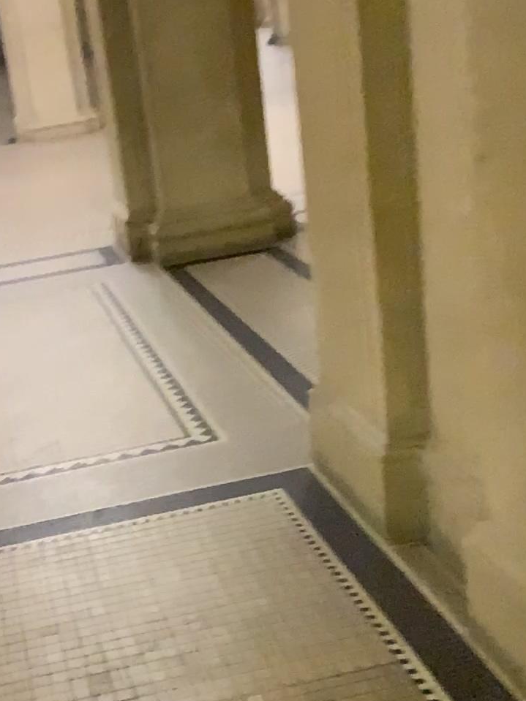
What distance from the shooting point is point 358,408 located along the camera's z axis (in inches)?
128

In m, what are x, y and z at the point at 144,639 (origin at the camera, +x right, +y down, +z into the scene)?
(-0.28, 0.69, 2.72)

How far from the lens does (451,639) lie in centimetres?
258

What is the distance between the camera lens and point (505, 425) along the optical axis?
92.0 inches

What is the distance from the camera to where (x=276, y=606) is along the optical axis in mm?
2826

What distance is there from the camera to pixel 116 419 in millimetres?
4200

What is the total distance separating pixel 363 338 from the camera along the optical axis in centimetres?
316

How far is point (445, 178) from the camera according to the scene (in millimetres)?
2595

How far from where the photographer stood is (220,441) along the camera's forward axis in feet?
12.8

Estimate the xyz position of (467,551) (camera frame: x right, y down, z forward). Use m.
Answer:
(0.46, 0.46, 2.67)

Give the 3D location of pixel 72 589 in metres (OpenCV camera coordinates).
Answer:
(-0.50, 0.63, 3.00)

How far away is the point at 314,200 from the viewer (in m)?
3.09
